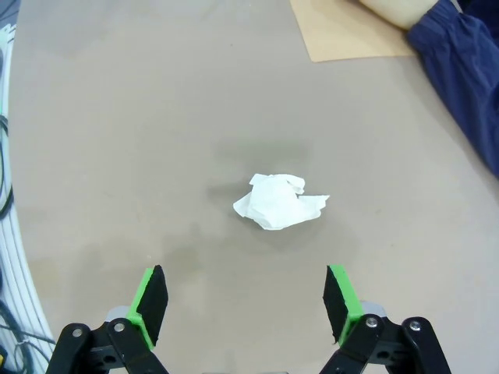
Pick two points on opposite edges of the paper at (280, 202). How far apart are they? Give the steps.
True size ≈ 4.9 cm
Opposite edges: (265, 229), (296, 176)
Apparent size = sqrt((296 - 265)^2 + (229 - 176)^2) = 61 px
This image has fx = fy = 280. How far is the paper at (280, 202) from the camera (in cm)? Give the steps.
Depth = focal length * true size / apparent size = 280 * 4.9 / 61 = 22.5 cm
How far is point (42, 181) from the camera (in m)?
0.241
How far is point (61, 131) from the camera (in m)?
0.241
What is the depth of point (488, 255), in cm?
24.0
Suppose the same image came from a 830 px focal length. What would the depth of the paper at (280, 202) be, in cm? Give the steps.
Depth = focal length * true size / apparent size = 830 * 4.9 / 61 = 66.7 cm
